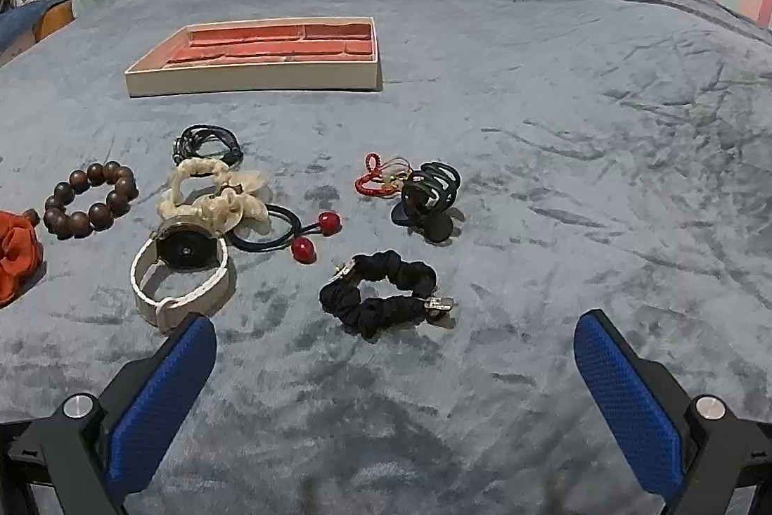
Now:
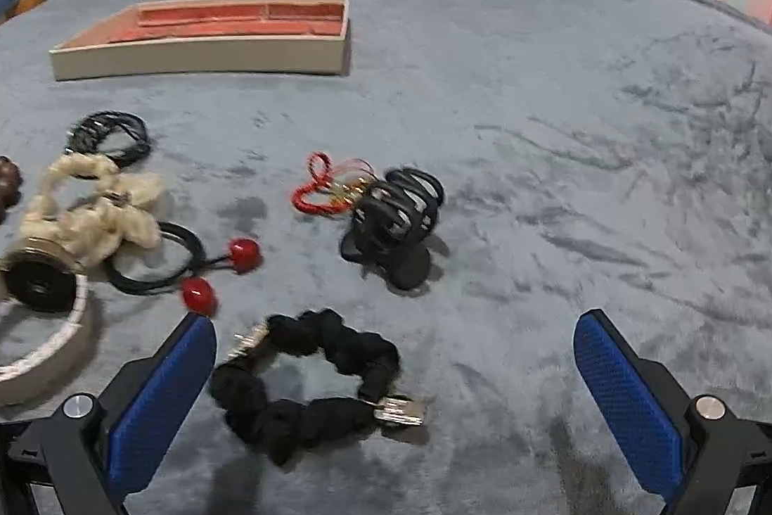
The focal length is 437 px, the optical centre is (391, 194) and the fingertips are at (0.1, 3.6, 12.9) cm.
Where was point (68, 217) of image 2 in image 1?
[205, 202]
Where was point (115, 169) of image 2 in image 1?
[227, 168]
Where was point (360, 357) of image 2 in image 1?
[412, 278]
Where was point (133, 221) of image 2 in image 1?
[251, 203]
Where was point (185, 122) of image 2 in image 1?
[264, 132]
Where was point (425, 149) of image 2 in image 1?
[445, 147]
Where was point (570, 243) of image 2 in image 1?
[550, 213]
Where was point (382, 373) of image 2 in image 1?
[426, 286]
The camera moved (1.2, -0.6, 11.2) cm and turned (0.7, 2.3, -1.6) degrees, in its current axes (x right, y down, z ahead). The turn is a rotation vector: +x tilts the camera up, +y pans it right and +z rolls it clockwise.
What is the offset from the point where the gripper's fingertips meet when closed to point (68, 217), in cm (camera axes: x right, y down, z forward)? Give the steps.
In image 1: (205, 202)
Lens distortion: too large to triangulate
Depth ≈ 16.4 cm
Right of the camera ≈ -15.2 cm
Down from the camera ≈ 1.1 cm
Offset = (right, down, depth) - fingertips = (-15.2, 1.1, 16.4) - (0.1, 3.6, 12.9) = (-15.3, -2.5, 3.5) cm
Between the fingers? no
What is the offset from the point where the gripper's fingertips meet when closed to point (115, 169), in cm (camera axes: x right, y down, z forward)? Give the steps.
In image 1: (227, 168)
Lens distortion: too large to triangulate
Depth ≈ 20.6 cm
Right of the camera ≈ -15.3 cm
Down from the camera ≈ -1.4 cm
Offset = (right, down, depth) - fingertips = (-15.3, -1.4, 20.6) - (0.1, 3.6, 12.9) = (-15.4, -5.0, 7.7) cm
Between the fingers? no
